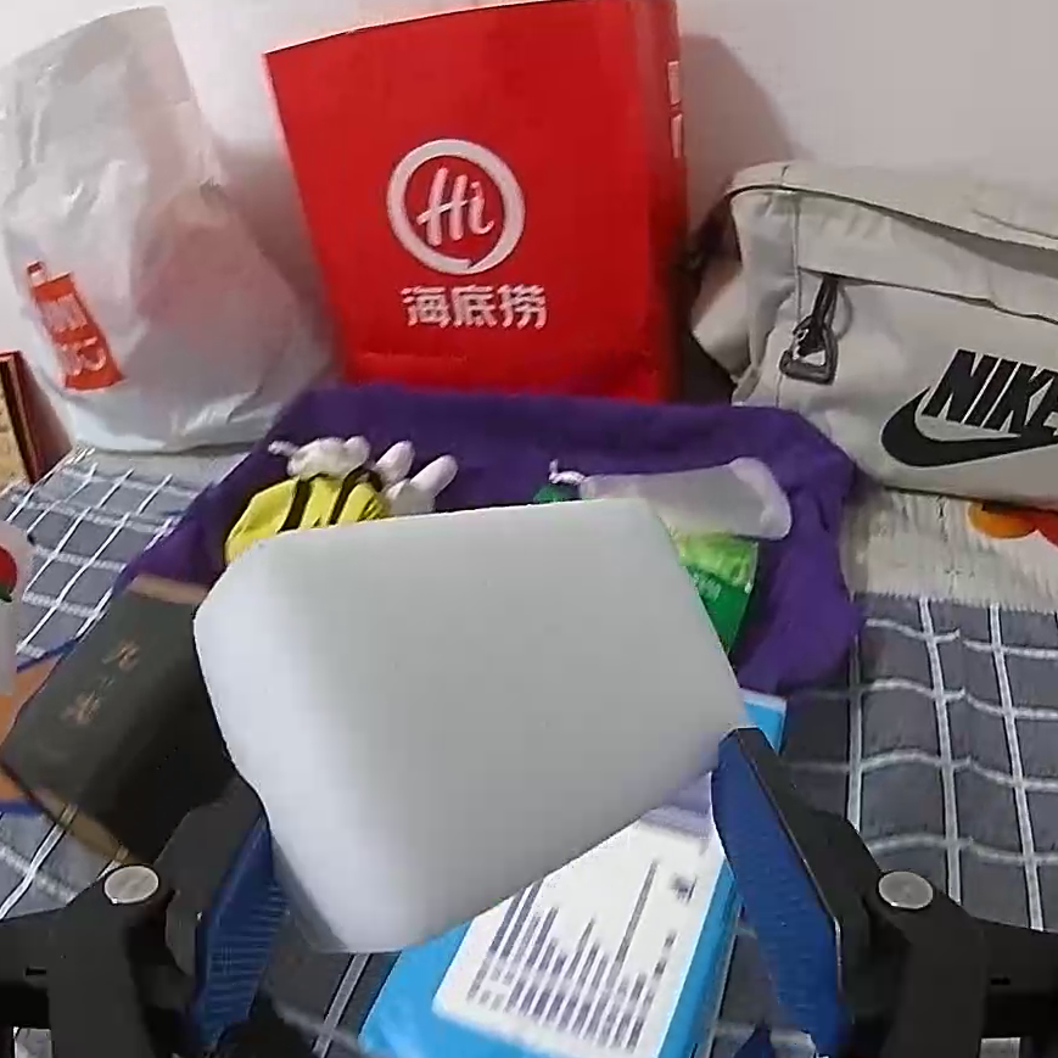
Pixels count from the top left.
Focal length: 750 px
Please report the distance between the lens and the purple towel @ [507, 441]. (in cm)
approximately 46.8 cm
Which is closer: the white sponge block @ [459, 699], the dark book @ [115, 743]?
the white sponge block
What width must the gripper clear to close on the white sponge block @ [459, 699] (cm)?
approximately 5.5 cm
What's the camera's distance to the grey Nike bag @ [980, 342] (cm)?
approximately 34.0 cm
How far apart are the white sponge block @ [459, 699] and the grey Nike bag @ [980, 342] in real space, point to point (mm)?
approximately 376 mm
